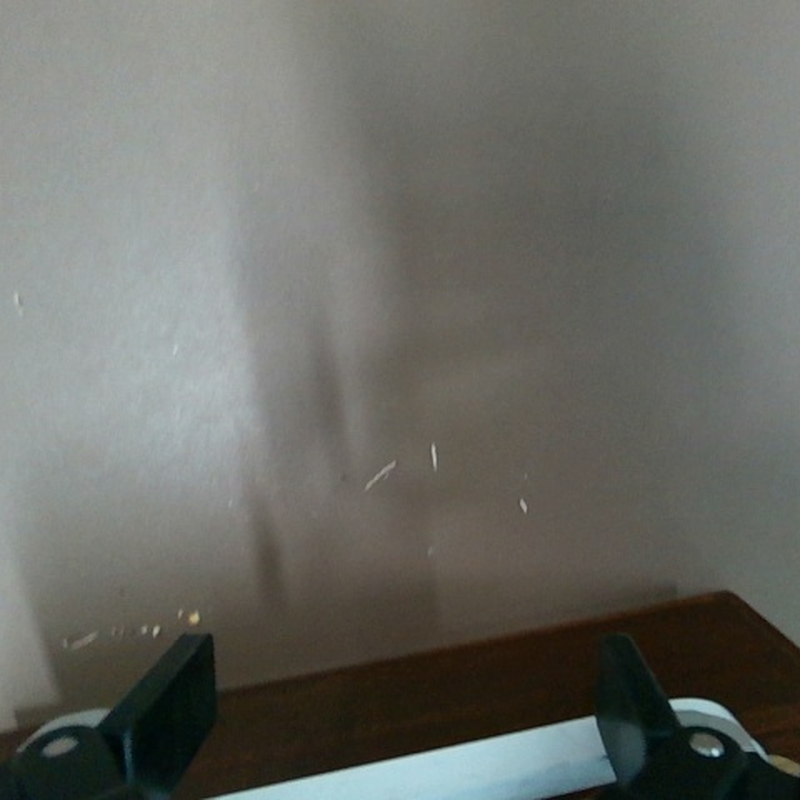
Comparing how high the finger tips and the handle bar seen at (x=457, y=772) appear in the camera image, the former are higher.
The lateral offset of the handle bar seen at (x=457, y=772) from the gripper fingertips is 0.5 in to the right.
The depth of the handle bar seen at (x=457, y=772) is 7.2 in.
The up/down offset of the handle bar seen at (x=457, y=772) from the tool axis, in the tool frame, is 1.7 in down.
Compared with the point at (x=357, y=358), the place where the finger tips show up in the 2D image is lower.
